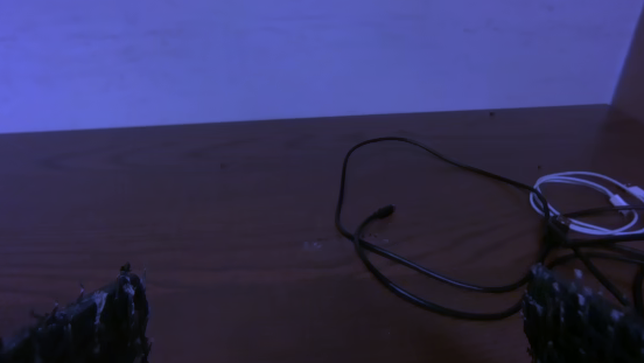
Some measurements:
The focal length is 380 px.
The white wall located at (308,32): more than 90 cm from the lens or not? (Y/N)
N
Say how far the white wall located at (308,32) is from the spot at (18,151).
44.7 cm
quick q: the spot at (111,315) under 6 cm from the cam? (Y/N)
N
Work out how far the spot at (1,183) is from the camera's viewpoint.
46.3 cm
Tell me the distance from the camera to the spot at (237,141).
54.6 cm
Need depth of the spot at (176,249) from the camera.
35.9 cm
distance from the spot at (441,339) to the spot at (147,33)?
52.9 cm
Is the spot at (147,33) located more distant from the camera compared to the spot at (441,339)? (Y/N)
Y
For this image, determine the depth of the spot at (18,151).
53.8 cm
